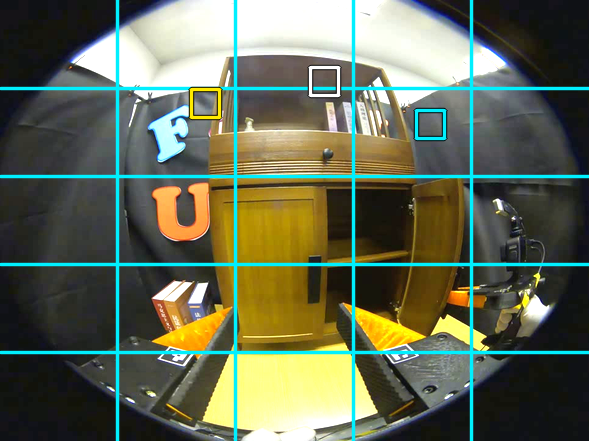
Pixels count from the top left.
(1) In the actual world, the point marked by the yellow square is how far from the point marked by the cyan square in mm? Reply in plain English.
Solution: My estimate is 1350 mm.
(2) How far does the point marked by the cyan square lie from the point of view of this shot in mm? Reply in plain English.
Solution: Depth: 896 mm.
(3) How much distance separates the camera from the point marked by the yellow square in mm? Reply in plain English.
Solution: Looks like 788 mm.
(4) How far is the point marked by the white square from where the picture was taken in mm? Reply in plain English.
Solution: Looks like 572 mm.
